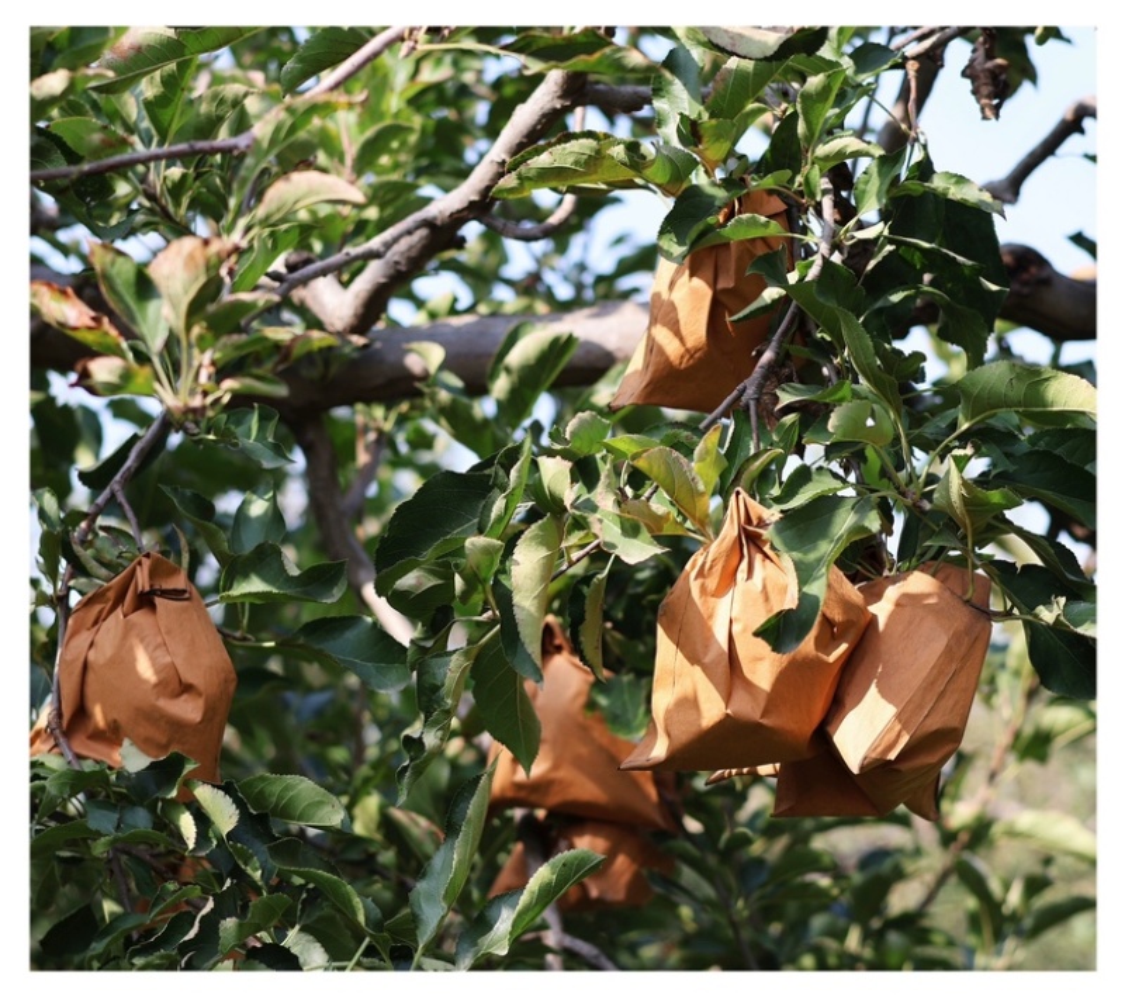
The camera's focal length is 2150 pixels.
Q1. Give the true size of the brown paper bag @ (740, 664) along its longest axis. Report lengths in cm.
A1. 13.6

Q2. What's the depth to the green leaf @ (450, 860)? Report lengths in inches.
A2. 48.6

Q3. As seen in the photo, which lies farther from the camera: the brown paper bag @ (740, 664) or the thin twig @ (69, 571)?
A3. thin twig

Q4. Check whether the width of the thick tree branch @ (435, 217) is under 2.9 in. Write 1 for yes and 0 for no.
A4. 1

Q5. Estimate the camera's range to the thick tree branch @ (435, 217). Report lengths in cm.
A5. 151.9

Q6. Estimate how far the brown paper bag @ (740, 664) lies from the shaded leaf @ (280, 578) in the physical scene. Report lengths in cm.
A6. 36.9

